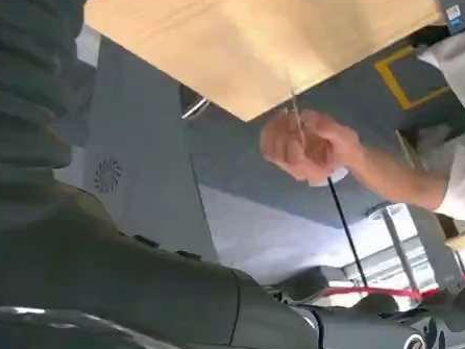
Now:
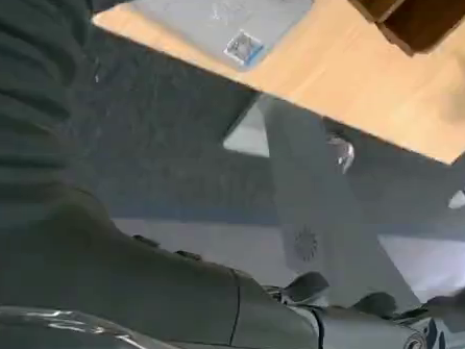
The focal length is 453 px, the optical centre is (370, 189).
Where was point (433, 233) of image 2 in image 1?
[287, 208]
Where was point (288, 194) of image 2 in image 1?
[105, 117]
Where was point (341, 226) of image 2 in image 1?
[156, 167]
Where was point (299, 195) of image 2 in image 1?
[118, 122]
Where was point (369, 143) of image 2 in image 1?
hidden
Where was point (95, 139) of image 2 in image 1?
out of view
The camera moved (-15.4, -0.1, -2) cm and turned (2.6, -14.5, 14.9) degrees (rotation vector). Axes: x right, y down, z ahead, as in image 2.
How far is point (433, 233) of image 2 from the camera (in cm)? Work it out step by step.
Same point in image 1: (287, 208)
Lens distortion: small
With the camera's turn undone = (287, 208) rotated by (-2.6, 14.5, -14.9) degrees = (412, 234)
Parallax in x = 412 − 433 = -21 px
Pixels from centre = 412 − 370 = 42 px
Depth = (focal length × move right − pixels from centre × move ahead) / parallax = (453 × (-15.4) − 42 × (-2)) / (-21) = (-6976.2 − (-84)) / (-21) = -6892.2 / (-21) = 328.2 cm
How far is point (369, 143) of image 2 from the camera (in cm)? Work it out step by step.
Same point in image 1: hidden, so can't triangulate
Depth ≈ 192.9 cm
